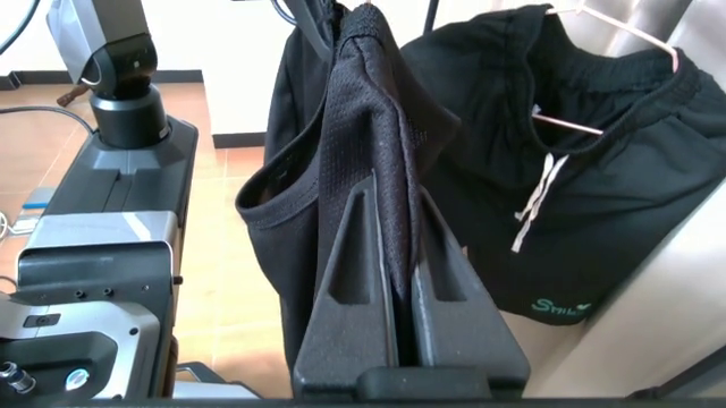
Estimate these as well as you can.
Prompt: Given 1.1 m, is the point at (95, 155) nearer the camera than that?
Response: yep

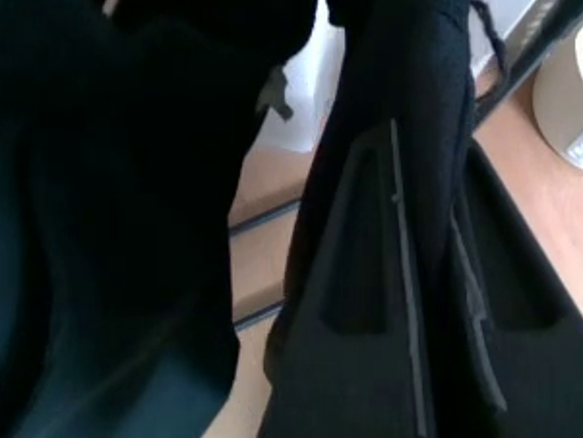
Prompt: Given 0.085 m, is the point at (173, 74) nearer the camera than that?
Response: nope

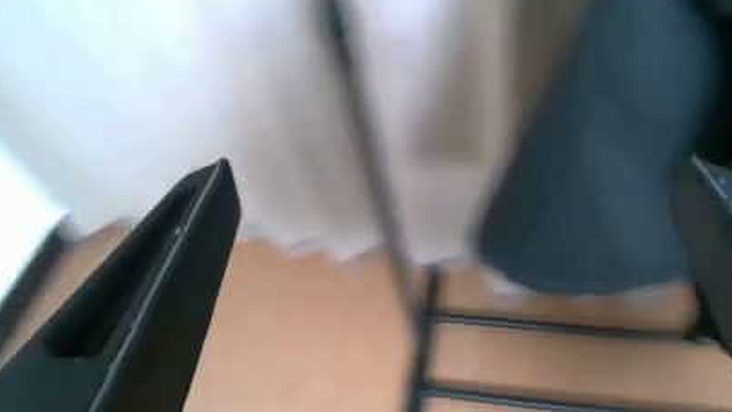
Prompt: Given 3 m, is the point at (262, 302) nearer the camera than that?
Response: yep

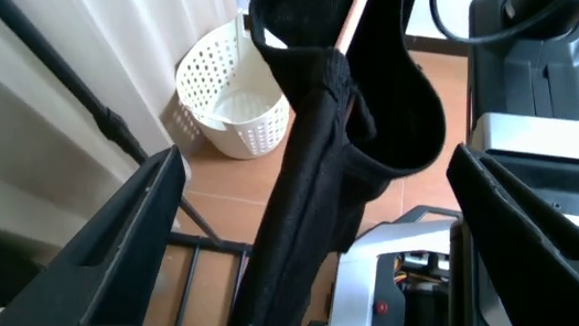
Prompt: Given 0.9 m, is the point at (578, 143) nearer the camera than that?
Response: yep

